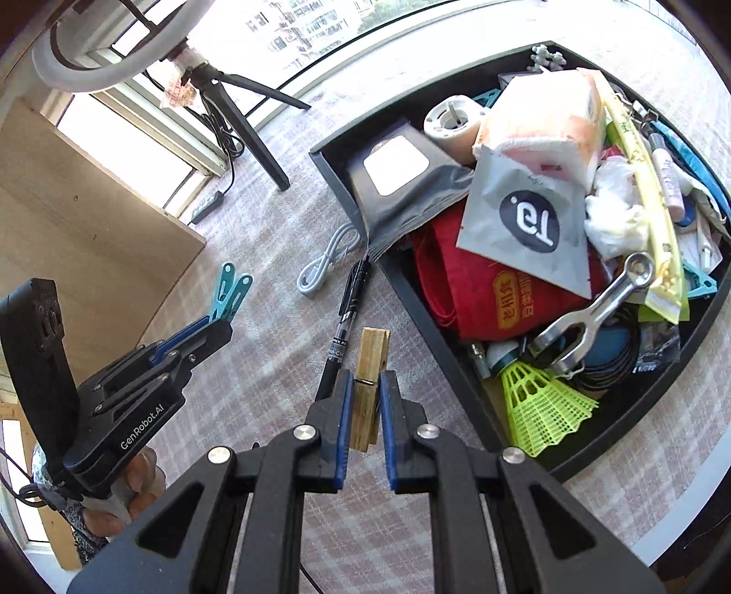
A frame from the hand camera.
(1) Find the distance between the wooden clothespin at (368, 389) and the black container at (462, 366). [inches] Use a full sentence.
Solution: The straight-line distance between the wooden clothespin at (368, 389) and the black container at (462, 366) is 2.3 inches.
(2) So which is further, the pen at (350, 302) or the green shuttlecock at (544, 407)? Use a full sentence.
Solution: Between the pen at (350, 302) and the green shuttlecock at (544, 407), the more distant from the lens is the pen.
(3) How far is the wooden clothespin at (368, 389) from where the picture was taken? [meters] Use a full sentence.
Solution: The z-distance from the camera to the wooden clothespin at (368, 389) is 0.119 meters.
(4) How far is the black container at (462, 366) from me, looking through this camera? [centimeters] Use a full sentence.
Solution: The estimated depth of the black container at (462, 366) from the camera is 14.7 centimeters.
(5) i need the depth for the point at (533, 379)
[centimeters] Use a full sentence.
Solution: The camera sees the point at (533, 379) at a depth of 13.5 centimeters.
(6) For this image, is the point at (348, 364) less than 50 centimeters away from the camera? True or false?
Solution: True.
